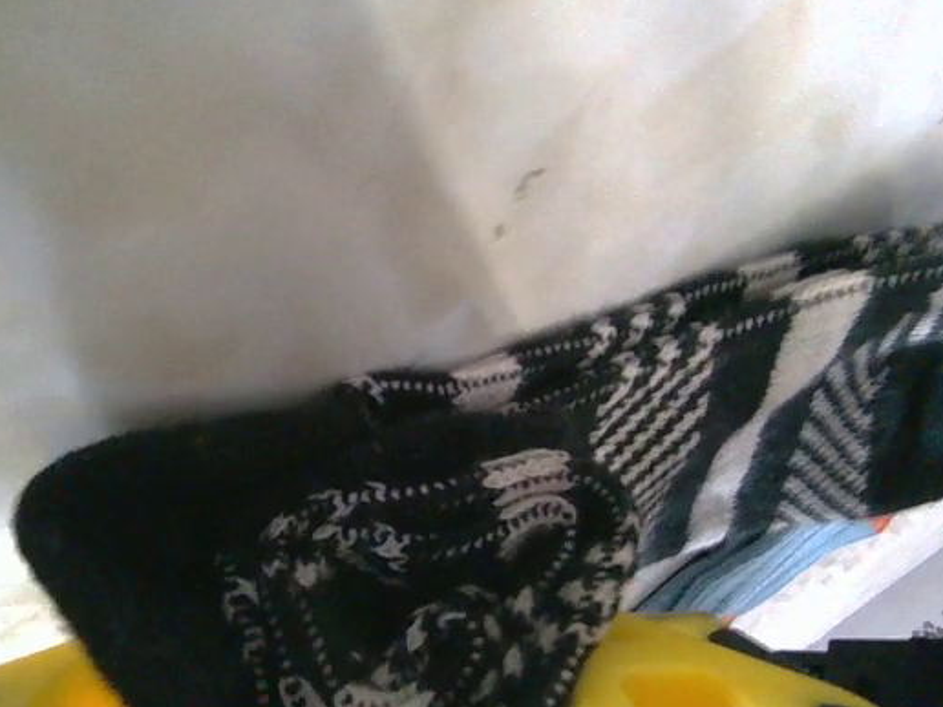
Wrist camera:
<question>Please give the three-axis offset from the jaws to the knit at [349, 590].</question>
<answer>0.2 inches left, 0.8 inches up, 0.6 inches back</answer>
